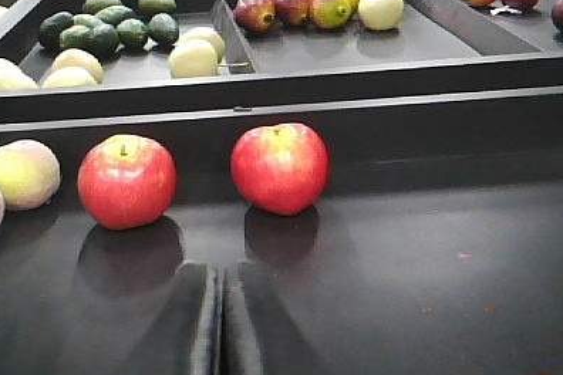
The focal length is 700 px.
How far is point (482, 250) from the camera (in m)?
0.625
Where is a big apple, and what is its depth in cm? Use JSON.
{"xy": [128, 175], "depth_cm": 67.1}
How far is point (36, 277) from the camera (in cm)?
64.1
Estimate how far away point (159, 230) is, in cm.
70.3
